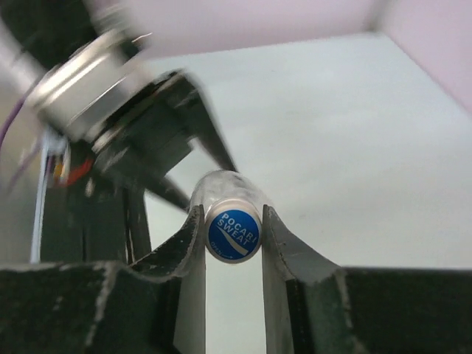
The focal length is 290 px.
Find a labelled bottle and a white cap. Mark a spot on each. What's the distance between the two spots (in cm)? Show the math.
Labelled bottle: at (231, 200), depth ≈ 13.5 cm
White cap: at (233, 225), depth ≈ 13.2 cm
Gap in the image plane ≈ 1.1 cm
Depth gap = 13.5 - 13.2 = 0.3 cm
Total distance = sqrt(gap in the image plane^2 + depth gap^2) = sqrt(1.1^2 + 0.3^2) = 1.1 cm
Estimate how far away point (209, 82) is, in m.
0.632
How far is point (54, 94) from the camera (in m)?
0.135
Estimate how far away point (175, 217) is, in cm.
45.1
